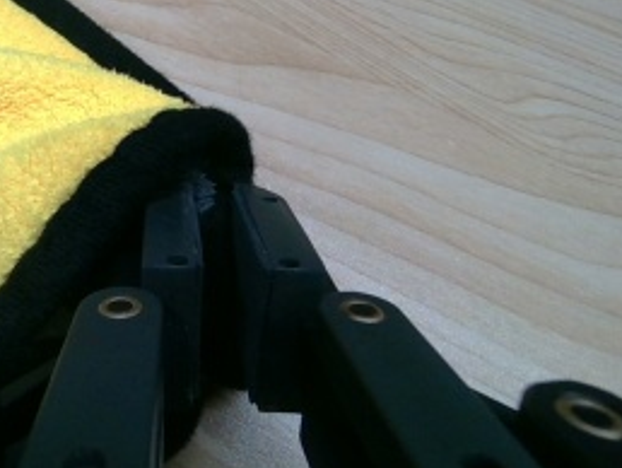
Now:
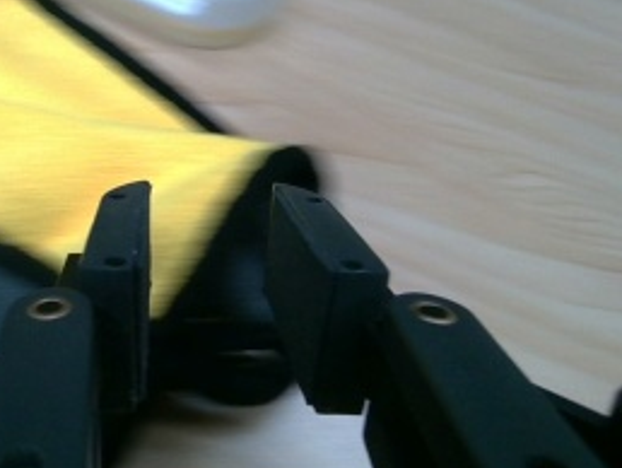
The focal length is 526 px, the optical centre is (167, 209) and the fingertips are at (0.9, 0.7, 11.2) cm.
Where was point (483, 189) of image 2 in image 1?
[485, 117]
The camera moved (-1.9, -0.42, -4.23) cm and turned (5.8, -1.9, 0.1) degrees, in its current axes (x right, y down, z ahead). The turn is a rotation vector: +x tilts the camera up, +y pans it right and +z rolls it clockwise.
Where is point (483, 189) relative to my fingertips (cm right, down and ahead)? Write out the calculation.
Same point in image 1: (485, 117)
Lens distortion: small
Without the rotation = (485, 117) rotated by (-5.8, 1.9, -0.1) degrees = (505, 169)
Parallax in x = 505 − 483 = 22 px
Pixels from centre = 505 − 167 = 338 px
Depth = (focal length × move right − pixels from centre × move ahead) / parallax = (526 × (-1.9) − 338 × (-4.23)) / 22 = (-999.4 − (-1429.74)) / 22 = 430.34 / 22 = 19.6 cm
Right of the camera = (x − centre x) × depth / focal length = (483 − 167) × 19.6 / 526 = 11.8 cm
Down from the camera = (y − centre y) × depth / focal length = (189 − 209) × 19.6 / 526 = -0.7 cm
Offset = (right, down, depth) − fingertips = (11.8, -0.7, 19.6) − (0.9, 0.7, 11.2) = (10.9, -1.4, 8.4) cm
Would the fingertips close on that exact spot? no
